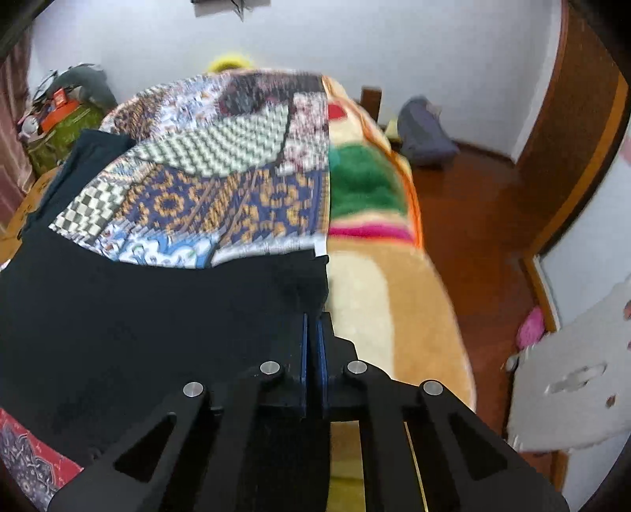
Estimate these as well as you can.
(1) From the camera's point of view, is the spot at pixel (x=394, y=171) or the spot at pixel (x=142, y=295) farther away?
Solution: spot at pixel (x=394, y=171)
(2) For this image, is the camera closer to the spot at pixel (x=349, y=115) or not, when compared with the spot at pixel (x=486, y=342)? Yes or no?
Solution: Yes.
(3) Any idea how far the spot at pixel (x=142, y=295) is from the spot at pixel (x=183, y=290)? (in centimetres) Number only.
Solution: 3.9
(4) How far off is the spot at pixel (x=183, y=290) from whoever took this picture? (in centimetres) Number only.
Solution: 16.4
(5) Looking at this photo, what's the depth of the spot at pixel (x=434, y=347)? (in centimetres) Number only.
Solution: 14.6
